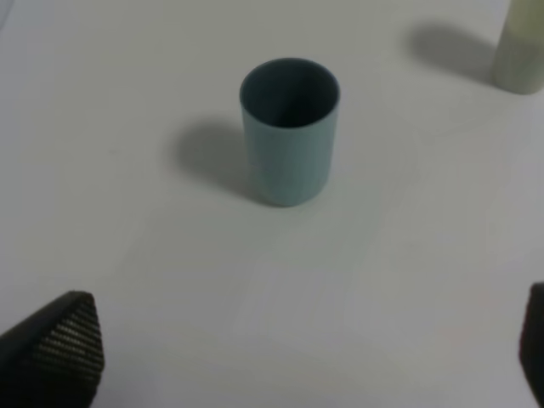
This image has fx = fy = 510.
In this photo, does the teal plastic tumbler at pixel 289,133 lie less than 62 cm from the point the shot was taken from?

yes

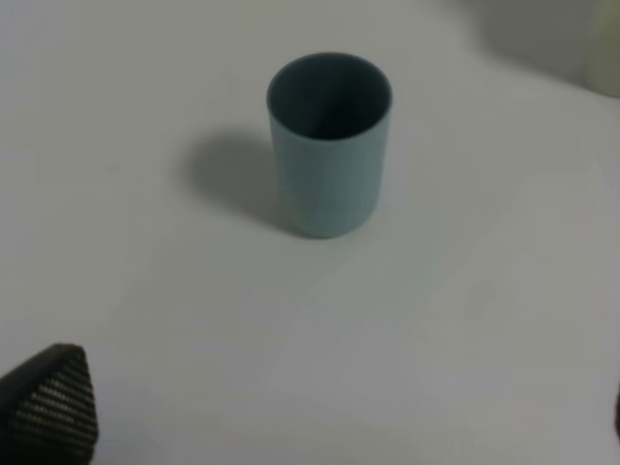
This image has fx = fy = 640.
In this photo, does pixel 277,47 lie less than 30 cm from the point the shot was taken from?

no

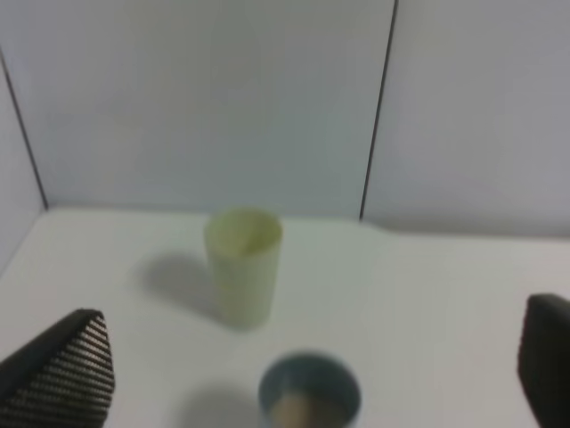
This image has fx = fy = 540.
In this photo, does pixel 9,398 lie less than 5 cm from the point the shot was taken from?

no

